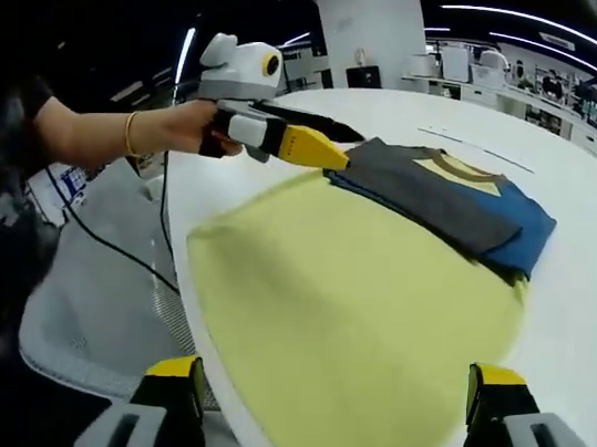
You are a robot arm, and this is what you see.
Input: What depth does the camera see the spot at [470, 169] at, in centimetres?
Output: 30.0 centimetres
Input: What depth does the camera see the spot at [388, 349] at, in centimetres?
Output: 14.3 centimetres
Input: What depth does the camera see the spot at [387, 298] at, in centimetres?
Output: 17.7 centimetres
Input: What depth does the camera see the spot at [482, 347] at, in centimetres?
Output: 11.4 centimetres
